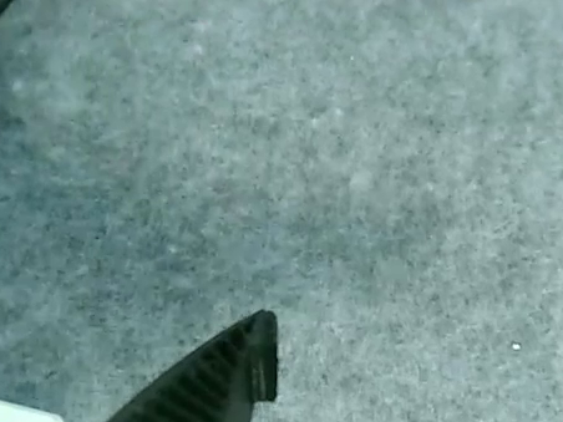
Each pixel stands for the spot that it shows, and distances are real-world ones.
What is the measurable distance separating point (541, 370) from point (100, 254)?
14.0 centimetres

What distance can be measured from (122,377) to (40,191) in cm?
6.2

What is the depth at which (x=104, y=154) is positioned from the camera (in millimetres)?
177

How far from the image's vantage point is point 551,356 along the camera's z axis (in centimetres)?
16.7

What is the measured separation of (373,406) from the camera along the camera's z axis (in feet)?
0.557

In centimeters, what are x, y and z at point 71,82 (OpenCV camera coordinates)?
(-6.4, -3.9, 17.8)

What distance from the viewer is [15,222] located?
17.8 centimetres

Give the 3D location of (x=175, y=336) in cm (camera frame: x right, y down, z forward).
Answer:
(-3.2, 3.8, 17.3)

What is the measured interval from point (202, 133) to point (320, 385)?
0.085 meters

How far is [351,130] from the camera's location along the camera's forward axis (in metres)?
0.172

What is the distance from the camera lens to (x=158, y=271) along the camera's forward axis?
0.573 ft

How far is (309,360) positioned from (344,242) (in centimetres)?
3.8

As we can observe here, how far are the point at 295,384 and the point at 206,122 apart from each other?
3.33 inches

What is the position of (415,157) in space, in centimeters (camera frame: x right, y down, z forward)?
(4.1, -1.6, 17.0)

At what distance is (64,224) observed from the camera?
17.7 cm

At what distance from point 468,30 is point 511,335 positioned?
96 millimetres

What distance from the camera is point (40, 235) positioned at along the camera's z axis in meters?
0.177

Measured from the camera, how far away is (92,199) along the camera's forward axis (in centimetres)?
17.7
